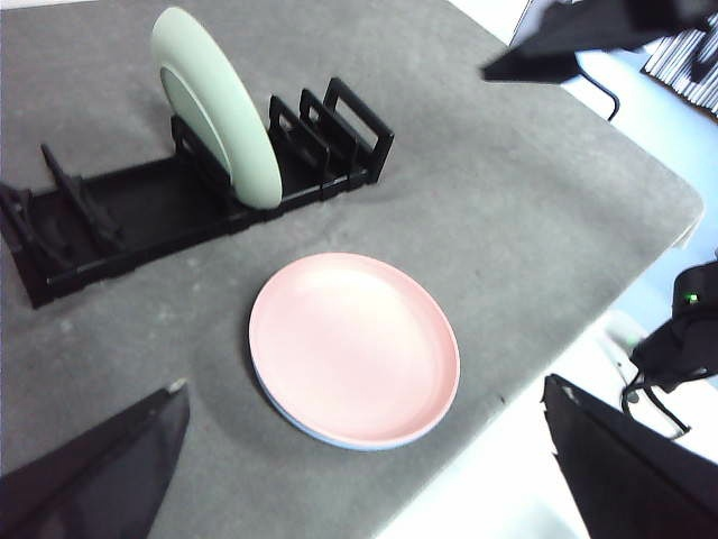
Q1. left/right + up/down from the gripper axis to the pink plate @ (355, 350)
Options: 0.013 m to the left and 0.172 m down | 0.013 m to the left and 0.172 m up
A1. 0.013 m to the left and 0.172 m down

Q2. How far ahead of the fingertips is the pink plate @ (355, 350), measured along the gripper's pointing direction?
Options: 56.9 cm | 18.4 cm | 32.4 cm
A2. 32.4 cm

